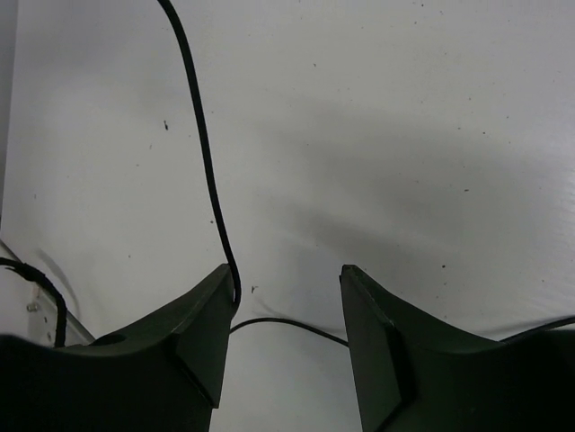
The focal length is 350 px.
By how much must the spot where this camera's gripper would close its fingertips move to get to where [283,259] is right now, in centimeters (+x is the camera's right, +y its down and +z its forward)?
(-0.4, 0.3, 7.5)

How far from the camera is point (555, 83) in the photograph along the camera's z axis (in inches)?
5.68

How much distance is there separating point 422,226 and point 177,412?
14.1 centimetres

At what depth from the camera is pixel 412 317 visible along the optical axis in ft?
0.29

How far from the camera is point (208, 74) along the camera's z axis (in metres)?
0.25

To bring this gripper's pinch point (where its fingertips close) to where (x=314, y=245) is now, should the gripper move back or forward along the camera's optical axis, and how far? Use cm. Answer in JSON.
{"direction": "forward", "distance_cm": 6.2}

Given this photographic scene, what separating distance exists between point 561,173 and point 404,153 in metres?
0.07

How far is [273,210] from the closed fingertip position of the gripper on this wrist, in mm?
83

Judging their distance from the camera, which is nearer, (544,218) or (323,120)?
(544,218)

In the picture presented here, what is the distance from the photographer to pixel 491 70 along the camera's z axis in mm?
157

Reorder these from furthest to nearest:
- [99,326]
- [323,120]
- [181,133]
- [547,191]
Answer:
[99,326] > [181,133] > [323,120] > [547,191]

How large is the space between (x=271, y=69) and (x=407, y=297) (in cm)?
15.9

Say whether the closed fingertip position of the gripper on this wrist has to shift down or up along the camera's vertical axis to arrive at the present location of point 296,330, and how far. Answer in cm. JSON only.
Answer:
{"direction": "down", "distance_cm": 4.7}

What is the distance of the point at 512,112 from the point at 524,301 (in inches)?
3.26

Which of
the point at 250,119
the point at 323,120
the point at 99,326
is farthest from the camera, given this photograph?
the point at 99,326

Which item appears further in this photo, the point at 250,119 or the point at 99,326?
the point at 99,326

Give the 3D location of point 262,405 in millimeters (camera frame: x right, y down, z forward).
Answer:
(-21, 125, 238)

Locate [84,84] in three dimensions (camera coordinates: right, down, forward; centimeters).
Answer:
(-20.9, -13.6, 34.9)

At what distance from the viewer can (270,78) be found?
224mm

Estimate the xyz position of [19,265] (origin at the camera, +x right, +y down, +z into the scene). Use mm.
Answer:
(-287, 47, 365)

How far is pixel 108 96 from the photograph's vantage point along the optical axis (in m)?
0.33

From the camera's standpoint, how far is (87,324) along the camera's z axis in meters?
0.36

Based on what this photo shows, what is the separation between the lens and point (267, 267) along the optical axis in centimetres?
23.1

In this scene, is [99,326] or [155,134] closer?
[155,134]

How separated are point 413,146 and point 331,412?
159 mm

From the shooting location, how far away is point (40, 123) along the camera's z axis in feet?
1.33

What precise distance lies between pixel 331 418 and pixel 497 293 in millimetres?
121
